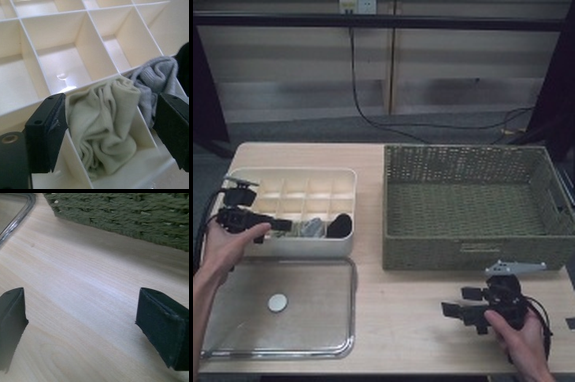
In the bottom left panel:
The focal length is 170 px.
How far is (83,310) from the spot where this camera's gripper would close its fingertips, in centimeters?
3.6

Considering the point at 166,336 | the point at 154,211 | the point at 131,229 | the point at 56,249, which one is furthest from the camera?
the point at 56,249

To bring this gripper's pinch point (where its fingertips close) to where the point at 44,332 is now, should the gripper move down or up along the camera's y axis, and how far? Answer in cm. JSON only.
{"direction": "down", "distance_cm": 3.4}

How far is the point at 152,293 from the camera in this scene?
9.2 cm

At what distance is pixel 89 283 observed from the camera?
0.513 feet

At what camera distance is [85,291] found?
0.15 m

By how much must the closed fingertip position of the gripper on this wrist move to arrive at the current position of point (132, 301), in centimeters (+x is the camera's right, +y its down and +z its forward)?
(3.8, 0.4, 2.5)

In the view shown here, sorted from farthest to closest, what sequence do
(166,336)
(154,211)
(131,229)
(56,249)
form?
(56,249)
(131,229)
(154,211)
(166,336)

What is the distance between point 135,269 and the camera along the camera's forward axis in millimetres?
150

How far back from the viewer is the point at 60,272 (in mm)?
173

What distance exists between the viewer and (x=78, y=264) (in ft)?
0.56

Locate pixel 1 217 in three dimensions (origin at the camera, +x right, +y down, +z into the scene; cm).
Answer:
(-15.3, -11.6, 26.2)

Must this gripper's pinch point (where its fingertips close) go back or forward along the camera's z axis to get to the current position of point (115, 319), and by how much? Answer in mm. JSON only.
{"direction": "forward", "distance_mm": 23}

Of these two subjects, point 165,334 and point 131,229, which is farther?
point 131,229

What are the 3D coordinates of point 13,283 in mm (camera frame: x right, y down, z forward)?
(-93, -5, 186)

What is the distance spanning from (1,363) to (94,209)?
0.480 feet

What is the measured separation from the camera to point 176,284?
13.4 cm

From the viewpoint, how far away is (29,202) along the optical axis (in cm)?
25.1

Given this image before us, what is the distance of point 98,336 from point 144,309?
5.2cm

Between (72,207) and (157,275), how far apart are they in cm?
10.9

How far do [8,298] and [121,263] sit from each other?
4.11 inches

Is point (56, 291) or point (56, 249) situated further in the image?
point (56, 249)

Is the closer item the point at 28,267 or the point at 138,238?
the point at 138,238

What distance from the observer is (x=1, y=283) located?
19.2 centimetres

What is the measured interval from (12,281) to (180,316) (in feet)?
0.57

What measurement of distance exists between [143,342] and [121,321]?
0.02 m

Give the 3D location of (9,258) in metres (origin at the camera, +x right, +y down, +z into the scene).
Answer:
(-0.112, -0.039, 0.210)
